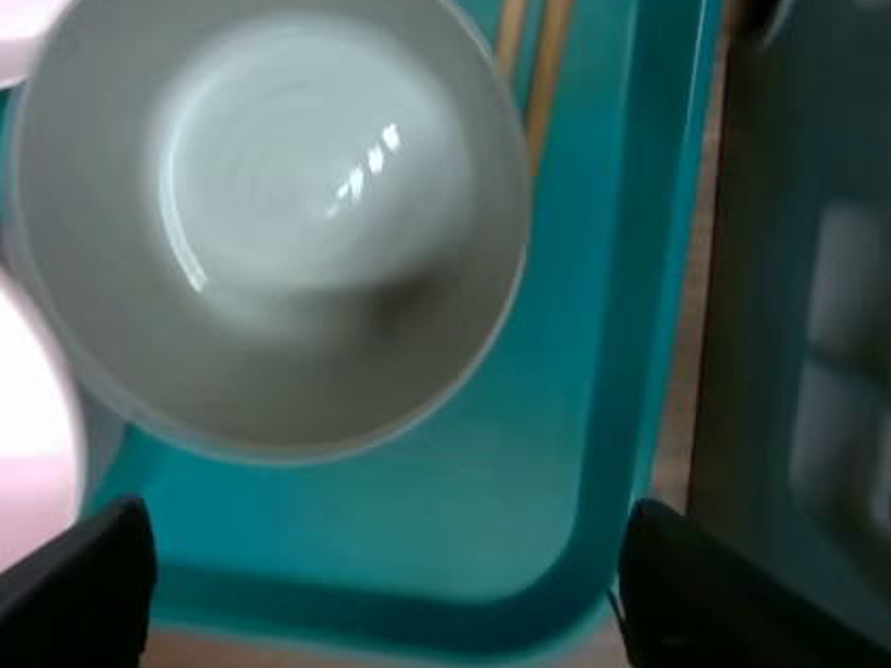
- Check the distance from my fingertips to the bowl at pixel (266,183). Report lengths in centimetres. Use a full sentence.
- The bowl at pixel (266,183) lies roughly 12.4 cm from the fingertips.
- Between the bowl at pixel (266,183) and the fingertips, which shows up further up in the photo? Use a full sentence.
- The bowl at pixel (266,183) is further up in the photo.
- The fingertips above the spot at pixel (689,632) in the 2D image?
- Yes.
